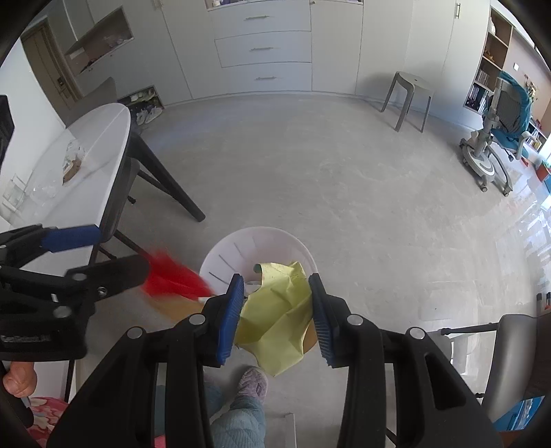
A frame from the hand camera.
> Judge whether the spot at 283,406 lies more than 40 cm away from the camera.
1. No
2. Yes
2. Yes
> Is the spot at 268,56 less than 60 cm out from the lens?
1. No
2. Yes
1. No
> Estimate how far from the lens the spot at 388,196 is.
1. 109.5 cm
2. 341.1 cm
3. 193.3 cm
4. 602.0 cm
1. 109.5 cm
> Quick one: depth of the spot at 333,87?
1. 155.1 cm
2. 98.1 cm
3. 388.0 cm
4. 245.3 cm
1. 155.1 cm
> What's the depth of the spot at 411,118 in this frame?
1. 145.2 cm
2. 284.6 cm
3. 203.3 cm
1. 145.2 cm
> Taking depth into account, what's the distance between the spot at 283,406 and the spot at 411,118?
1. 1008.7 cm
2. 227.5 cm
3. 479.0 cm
2. 227.5 cm
